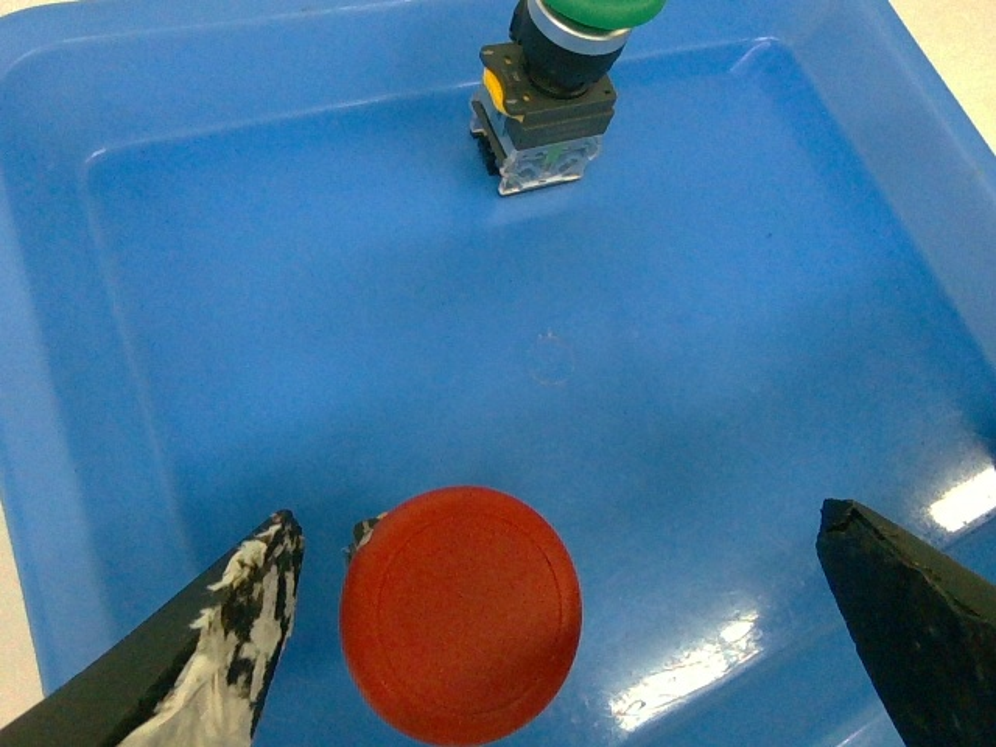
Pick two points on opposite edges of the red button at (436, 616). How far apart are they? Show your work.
Physical size ≈ 3.7 cm
Edge pixels: (340, 616), (582, 616)
Size in pixels = 582 − 340 = 242 px
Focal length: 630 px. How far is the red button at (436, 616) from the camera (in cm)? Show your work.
Distance = focal length × physical size ÷ size in pixels = 630 × 3.7 ÷ 242 = 9.6 cm
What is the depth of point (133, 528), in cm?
14.7
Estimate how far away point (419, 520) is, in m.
0.099
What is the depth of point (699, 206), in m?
0.234
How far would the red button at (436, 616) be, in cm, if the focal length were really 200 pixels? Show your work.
Distance = focal length × physical size ÷ size in pixels = 200 × 3.7 ÷ 242 = 3.1 cm
